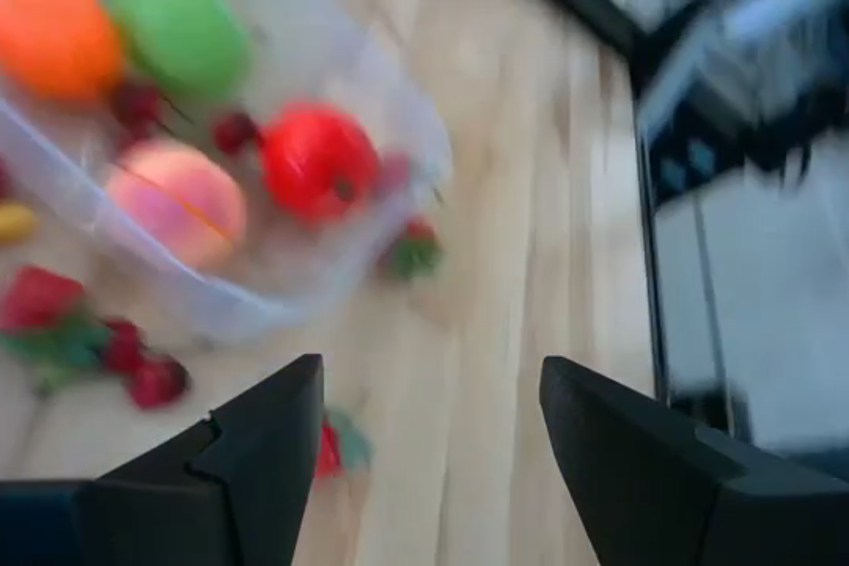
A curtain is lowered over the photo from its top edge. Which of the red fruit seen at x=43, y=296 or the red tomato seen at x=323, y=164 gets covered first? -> the red tomato
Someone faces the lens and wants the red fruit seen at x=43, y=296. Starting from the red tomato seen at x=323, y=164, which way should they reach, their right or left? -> right
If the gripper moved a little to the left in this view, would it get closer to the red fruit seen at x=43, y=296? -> yes
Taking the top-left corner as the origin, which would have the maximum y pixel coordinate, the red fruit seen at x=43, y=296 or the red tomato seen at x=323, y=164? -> the red fruit
